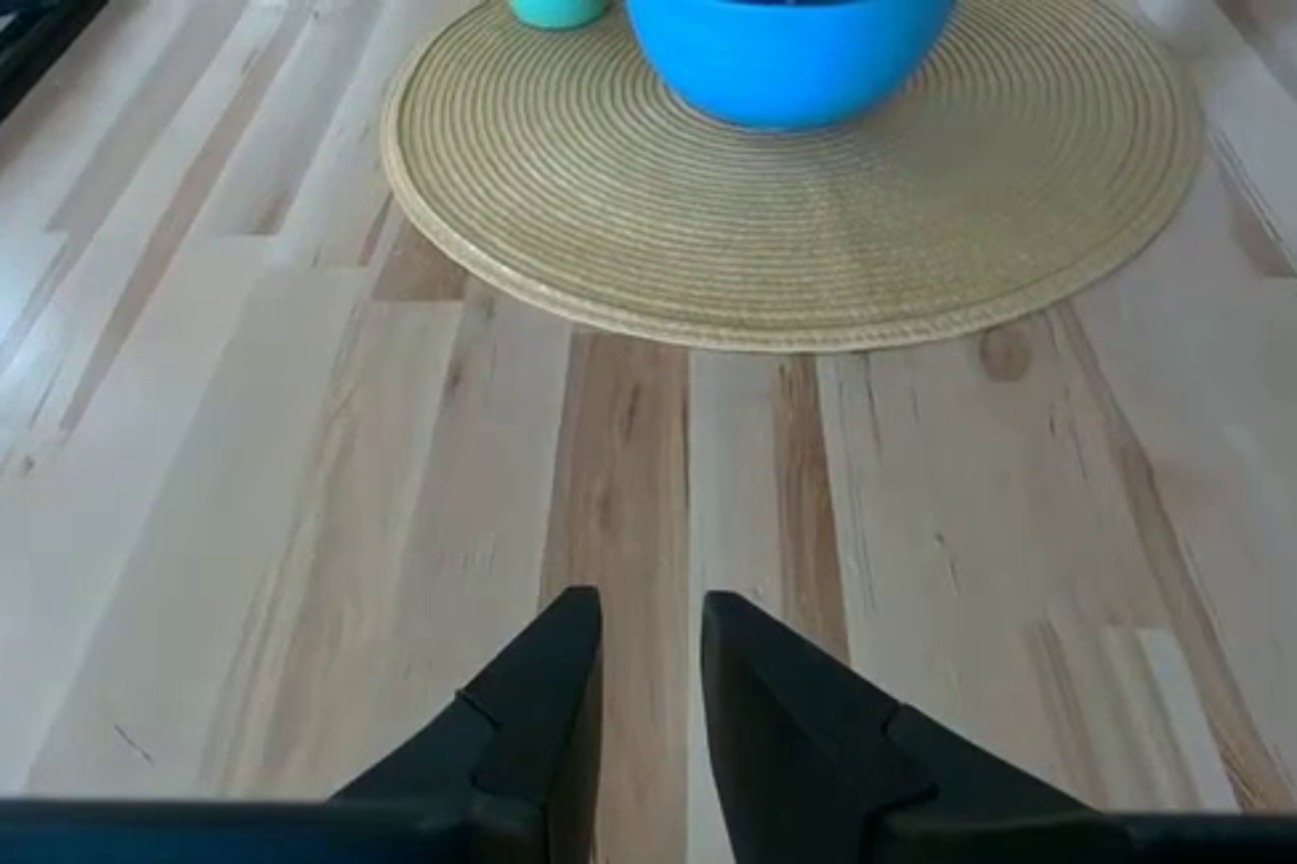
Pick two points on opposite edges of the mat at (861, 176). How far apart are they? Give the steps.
True span ≈ 34.3 cm
Edges: (389, 176), (1194, 176)
Span in the image = 1194 − 389 = 805 px
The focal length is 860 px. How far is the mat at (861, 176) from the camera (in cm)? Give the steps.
Depth = focal length × true span ÷ span in the image = 860 × 34.3 ÷ 805 = 36.6 cm
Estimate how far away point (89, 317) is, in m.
0.35
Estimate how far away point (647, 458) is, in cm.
28.4
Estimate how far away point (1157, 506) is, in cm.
25.7
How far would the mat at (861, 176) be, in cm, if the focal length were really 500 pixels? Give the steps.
Depth = focal length × true span ÷ span in the image = 500 × 34.3 ÷ 805 = 21.3 cm
